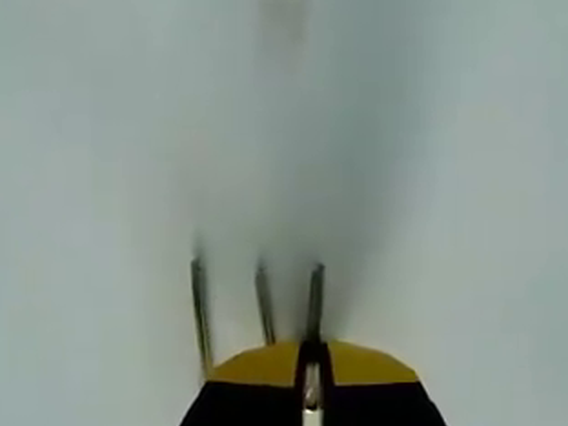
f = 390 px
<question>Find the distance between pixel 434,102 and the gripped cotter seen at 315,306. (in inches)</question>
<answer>Pixel 434,102 and the gripped cotter seen at 315,306 sit about 3.4 inches from each other.</answer>
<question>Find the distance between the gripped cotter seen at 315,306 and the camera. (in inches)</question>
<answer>Measured from the camera, the gripped cotter seen at 315,306 is 5.1 inches away.</answer>
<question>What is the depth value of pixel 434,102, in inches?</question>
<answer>In camera coordinates, pixel 434,102 has a depth of 5.3 inches.</answer>
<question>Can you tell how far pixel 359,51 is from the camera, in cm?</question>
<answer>From the lens, pixel 359,51 is about 13.5 centimeters away.</answer>
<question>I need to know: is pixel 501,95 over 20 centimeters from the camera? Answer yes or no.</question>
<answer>no</answer>
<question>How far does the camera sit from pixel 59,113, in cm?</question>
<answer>The camera is separated from pixel 59,113 by 12.9 centimeters.</answer>
